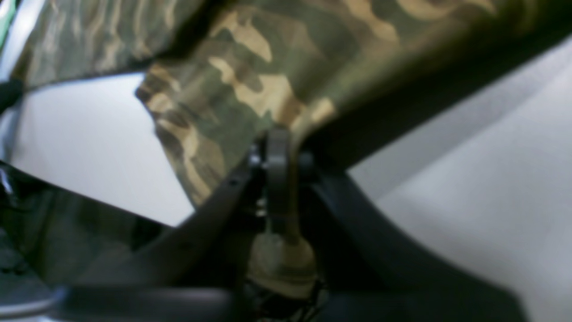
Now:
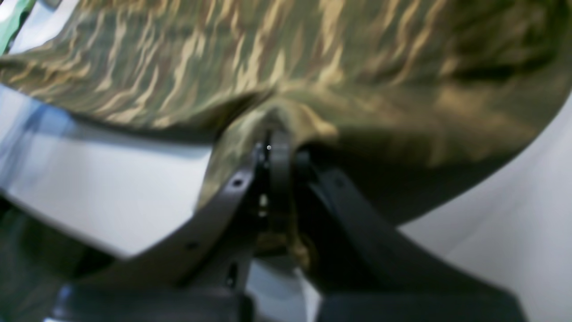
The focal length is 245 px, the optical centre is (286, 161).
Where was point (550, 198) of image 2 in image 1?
out of view
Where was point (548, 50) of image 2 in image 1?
out of view
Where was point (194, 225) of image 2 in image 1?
on the gripper
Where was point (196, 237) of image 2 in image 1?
on the gripper
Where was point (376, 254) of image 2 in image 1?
on the gripper
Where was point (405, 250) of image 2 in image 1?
on the gripper
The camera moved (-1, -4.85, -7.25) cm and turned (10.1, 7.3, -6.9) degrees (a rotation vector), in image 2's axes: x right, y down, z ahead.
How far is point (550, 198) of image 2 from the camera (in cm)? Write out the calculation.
Same point in image 1: out of view, so can't triangulate
Depth by eye ≈ 13.8 cm
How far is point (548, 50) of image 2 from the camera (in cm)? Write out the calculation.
Same point in image 1: out of view, so can't triangulate
Depth by eye ≈ 14.9 cm
